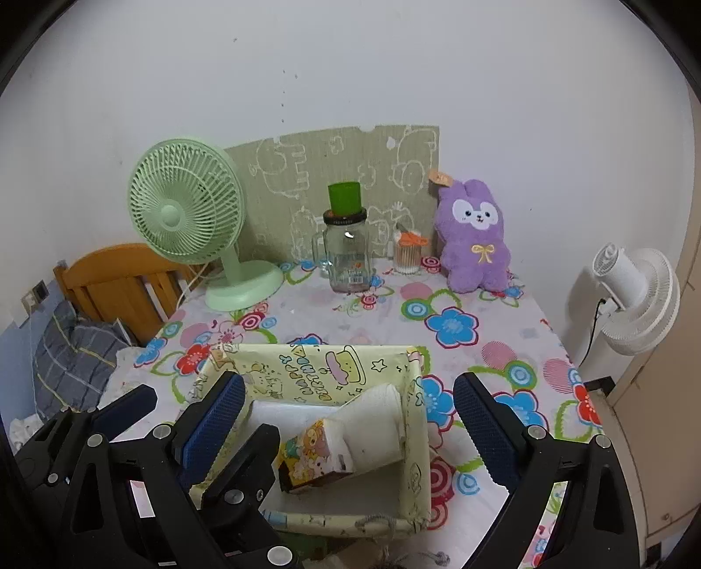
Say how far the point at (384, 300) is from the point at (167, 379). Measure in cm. Approximately 37.9 cm
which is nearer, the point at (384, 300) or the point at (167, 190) The point at (167, 190)
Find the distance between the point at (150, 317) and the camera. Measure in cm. Approximately 73.5 cm
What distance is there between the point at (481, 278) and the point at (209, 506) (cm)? Approximately 47.0 cm
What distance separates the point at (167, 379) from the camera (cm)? Approximately 33.5 cm
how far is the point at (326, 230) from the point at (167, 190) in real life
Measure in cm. Approximately 26.3 cm
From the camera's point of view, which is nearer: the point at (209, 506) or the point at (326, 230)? The point at (209, 506)
